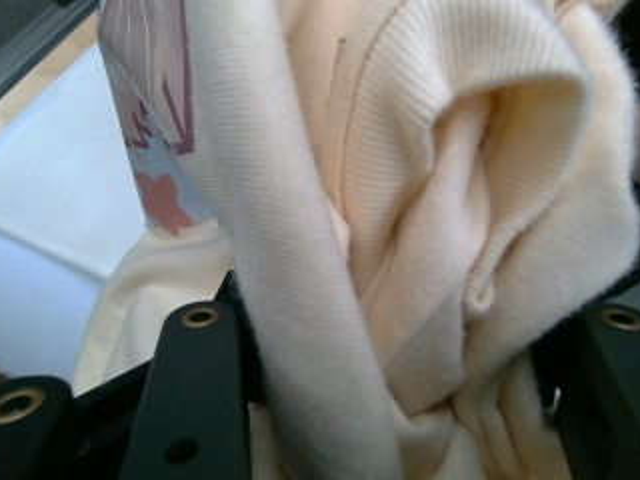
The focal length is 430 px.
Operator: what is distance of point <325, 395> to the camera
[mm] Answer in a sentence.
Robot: It's about 68 millimetres away.
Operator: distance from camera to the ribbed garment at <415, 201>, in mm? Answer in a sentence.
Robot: The depth is 69 millimetres.
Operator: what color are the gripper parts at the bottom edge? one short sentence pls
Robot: The gripper parts are black.
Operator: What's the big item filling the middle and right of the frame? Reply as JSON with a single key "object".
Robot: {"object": "bunched-up knit garment"}
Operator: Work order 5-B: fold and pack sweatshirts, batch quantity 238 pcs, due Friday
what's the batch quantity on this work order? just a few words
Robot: 238 pcs
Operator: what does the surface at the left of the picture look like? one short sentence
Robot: It's a flat, pale bluish-white surface with a strip of light tan beyond it.
